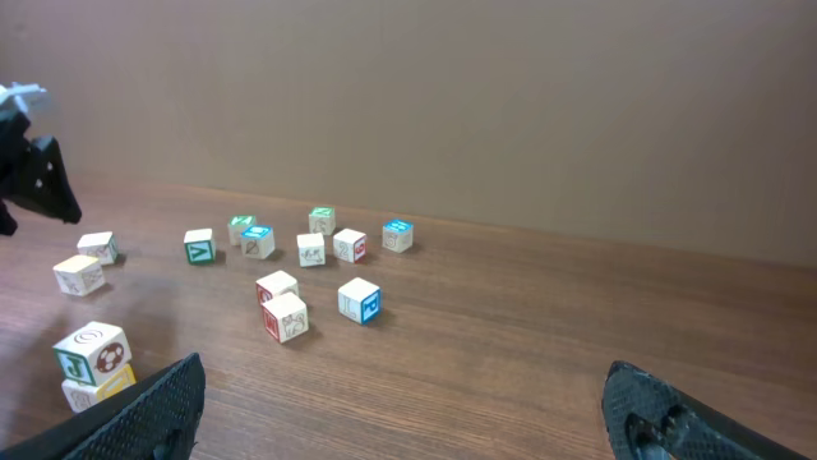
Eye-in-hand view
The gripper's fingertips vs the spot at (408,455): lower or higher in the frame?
The gripper's fingertips are higher in the frame.
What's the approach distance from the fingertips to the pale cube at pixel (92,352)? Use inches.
Approx. 5.7 inches.
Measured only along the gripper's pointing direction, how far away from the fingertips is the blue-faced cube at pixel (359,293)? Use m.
About 0.265 metres along the axis.
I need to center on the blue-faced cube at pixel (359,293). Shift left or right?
left
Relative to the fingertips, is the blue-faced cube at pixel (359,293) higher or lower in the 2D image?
The blue-faced cube at pixel (359,293) is higher in the 2D image.
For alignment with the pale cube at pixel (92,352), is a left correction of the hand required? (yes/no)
yes
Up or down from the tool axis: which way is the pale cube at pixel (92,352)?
Move down.
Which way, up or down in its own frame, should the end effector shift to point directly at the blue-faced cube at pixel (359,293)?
It's down.
